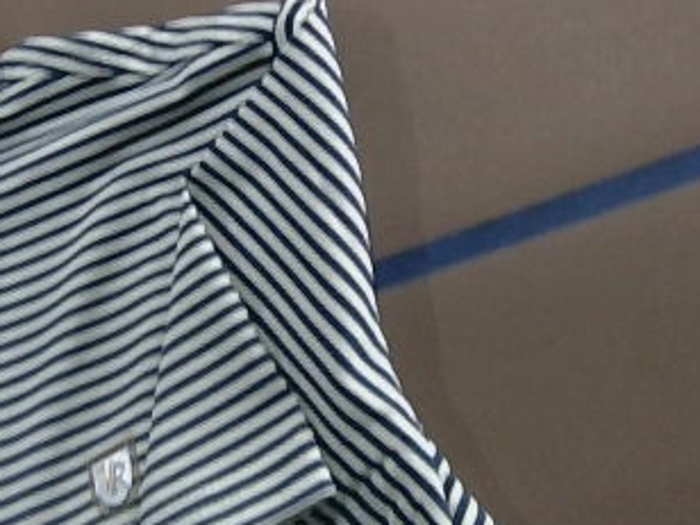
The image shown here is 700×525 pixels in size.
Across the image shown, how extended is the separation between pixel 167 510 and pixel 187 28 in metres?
0.159

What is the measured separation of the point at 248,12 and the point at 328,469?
150mm

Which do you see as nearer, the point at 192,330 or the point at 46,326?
the point at 192,330

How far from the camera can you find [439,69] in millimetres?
336

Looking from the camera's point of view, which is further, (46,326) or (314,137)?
(46,326)

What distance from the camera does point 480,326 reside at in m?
0.318

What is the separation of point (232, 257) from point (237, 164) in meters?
0.030

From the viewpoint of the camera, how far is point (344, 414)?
303mm

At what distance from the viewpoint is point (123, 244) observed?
35.0 centimetres

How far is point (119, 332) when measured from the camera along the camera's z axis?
0.344 metres

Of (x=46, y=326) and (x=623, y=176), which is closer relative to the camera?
(x=623, y=176)

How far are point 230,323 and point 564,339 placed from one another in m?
0.100

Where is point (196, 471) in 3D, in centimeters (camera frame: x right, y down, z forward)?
(-4.6, 6.2, 31.4)

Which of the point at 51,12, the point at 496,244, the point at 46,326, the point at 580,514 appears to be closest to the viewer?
the point at 580,514

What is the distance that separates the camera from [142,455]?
0.331 metres

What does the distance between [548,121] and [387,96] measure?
53mm

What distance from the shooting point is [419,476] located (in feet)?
0.956

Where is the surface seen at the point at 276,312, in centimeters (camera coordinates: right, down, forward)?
(-2.2, 1.5, 31.8)

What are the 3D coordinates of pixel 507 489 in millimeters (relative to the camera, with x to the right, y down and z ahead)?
(46, 66, 307)

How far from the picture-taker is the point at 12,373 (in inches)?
13.90

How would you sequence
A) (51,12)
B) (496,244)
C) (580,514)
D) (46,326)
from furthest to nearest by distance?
(51,12) → (46,326) → (496,244) → (580,514)

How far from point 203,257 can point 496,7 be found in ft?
0.402

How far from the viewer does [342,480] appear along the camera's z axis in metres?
0.304
